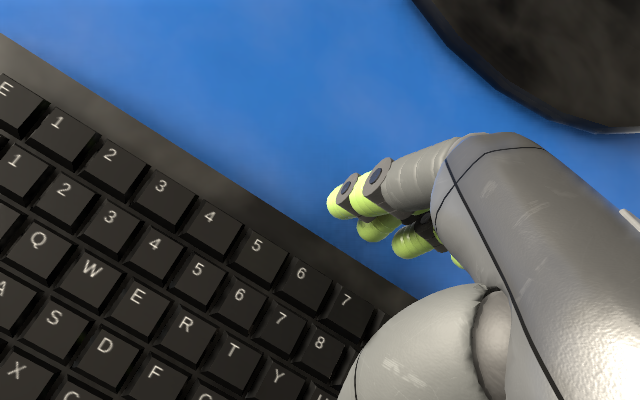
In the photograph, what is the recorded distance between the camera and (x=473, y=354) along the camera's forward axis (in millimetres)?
94

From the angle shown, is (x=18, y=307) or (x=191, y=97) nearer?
(x=18, y=307)

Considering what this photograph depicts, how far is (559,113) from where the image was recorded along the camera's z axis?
29.3cm

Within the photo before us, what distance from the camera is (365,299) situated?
0.22 meters

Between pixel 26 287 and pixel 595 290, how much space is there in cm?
17.0

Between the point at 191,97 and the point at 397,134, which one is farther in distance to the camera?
the point at 397,134

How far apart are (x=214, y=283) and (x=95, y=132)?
0.07m

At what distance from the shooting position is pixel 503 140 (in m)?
0.13

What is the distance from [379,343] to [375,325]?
0.11m

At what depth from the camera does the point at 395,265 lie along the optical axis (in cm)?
24.9

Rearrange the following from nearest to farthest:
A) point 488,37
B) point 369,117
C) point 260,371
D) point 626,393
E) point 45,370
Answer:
point 626,393 → point 45,370 → point 260,371 → point 369,117 → point 488,37

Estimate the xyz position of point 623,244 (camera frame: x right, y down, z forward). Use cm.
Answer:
(5.0, 0.7, 9.0)

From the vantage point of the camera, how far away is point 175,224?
0.20m

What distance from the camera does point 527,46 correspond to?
293 millimetres

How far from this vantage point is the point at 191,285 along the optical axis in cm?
19.6

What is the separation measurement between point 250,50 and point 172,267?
109mm

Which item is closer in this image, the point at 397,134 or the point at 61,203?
the point at 61,203

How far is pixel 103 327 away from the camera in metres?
0.19

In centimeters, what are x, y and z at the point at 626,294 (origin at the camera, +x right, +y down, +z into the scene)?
(4.3, 1.3, 7.7)

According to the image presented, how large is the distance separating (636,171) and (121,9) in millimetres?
291

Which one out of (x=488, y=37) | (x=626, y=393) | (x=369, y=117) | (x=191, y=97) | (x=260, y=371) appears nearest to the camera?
(x=626, y=393)

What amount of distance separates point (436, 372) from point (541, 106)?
0.23m

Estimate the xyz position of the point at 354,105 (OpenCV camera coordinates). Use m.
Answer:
(0.017, -0.046, 0.263)
